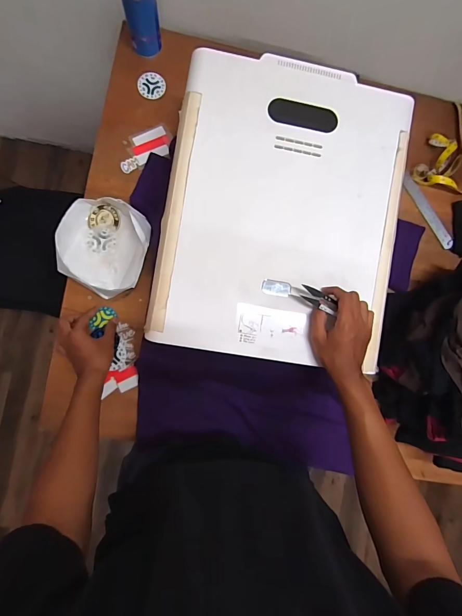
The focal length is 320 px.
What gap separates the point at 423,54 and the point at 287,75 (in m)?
0.562

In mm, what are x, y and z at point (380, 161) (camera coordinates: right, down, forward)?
(261, -256, 560)

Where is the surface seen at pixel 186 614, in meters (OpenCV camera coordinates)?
(-0.032, 0.218, 0.228)

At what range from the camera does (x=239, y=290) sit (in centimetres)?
53.7

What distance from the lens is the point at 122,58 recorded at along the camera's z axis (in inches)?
27.95

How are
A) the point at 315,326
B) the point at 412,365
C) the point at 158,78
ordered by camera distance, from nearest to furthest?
the point at 315,326, the point at 412,365, the point at 158,78

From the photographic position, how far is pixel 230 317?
0.536 metres

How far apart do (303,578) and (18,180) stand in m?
1.669

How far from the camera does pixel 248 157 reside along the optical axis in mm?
542

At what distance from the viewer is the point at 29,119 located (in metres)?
1.483

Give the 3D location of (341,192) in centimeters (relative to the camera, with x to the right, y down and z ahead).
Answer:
(19.5, -20.3, 56.4)

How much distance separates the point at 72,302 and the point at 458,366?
2.468 ft

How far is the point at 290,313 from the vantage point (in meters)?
0.543

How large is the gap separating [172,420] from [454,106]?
3.205ft

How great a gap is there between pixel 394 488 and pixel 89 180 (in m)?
0.760

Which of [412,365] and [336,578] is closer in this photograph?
[336,578]

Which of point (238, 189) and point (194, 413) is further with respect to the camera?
point (194, 413)

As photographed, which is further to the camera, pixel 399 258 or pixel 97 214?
pixel 399 258

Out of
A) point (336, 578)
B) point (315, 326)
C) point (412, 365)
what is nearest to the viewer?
point (336, 578)

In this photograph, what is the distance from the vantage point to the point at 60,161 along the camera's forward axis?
1.458 metres

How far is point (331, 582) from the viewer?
0.944 ft

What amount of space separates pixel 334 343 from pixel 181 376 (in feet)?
1.084

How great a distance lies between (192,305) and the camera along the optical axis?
0.535 meters
